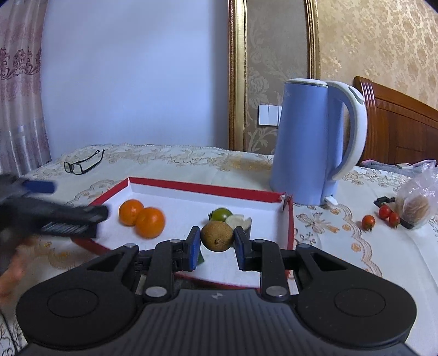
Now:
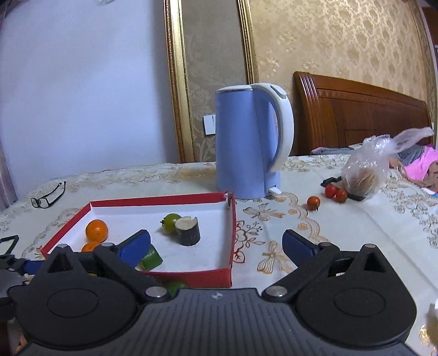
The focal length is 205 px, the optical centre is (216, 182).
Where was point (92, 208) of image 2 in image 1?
[130, 184]
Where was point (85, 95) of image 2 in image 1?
[136, 66]
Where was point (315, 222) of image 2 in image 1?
[368, 245]
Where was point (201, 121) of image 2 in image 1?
[256, 109]
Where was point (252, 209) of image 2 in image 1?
[306, 217]
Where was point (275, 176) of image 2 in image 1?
[334, 185]
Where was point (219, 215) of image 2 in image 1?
[272, 217]
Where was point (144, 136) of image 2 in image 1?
[194, 115]
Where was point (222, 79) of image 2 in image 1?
[283, 70]
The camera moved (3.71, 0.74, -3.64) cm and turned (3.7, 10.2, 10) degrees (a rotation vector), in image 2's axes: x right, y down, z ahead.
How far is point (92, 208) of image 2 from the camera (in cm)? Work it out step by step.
Match in image 1: (130, 184)
Lens distortion: too large to triangulate
Depth ≈ 40.0 cm
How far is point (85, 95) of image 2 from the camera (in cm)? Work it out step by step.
Match in image 1: (136, 66)
Lens distortion: too large to triangulate
Depth ≈ 84.0 cm
